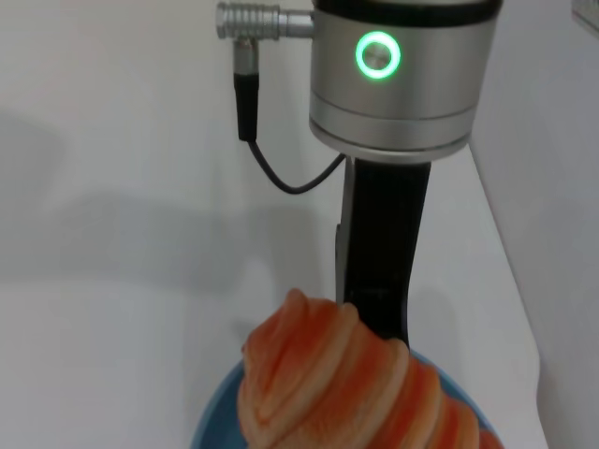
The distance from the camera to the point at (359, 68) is 162 millimeters.
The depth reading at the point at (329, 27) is 163 millimeters.
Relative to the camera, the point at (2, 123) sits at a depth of 357 millimeters.
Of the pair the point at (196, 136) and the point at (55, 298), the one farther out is the point at (196, 136).
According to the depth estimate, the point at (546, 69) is 489 millimeters from the camera.
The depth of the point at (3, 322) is 299 millimeters.
